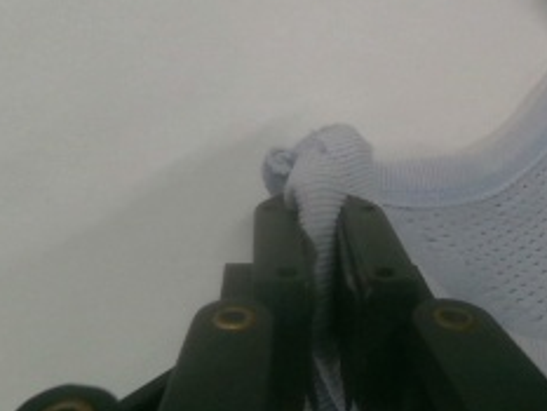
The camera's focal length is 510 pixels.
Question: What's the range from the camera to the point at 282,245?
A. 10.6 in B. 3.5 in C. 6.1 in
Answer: B. 3.5 in

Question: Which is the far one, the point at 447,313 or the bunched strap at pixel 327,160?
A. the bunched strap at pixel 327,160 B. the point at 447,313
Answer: A. the bunched strap at pixel 327,160

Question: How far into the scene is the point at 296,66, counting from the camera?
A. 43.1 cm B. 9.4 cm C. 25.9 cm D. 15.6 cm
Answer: D. 15.6 cm

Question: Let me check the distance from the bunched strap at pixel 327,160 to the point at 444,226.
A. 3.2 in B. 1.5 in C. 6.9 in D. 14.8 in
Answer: B. 1.5 in

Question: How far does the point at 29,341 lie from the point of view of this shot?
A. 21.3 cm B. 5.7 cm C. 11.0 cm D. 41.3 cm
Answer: C. 11.0 cm

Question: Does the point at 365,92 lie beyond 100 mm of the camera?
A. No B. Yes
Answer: B. Yes

